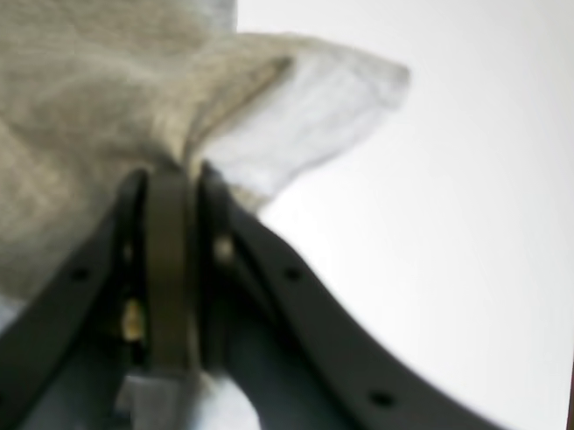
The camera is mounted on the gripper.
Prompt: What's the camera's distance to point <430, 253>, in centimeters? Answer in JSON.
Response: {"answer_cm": 27.7}

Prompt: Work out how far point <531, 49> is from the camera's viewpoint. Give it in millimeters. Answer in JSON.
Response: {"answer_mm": 334}

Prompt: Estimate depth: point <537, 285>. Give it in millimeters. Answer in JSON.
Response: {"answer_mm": 308}

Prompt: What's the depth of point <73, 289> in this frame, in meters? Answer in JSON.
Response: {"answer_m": 0.075}

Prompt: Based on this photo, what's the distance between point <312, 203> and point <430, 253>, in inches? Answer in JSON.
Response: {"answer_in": 2.9}

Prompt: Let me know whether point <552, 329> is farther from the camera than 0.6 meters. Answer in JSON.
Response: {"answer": false}

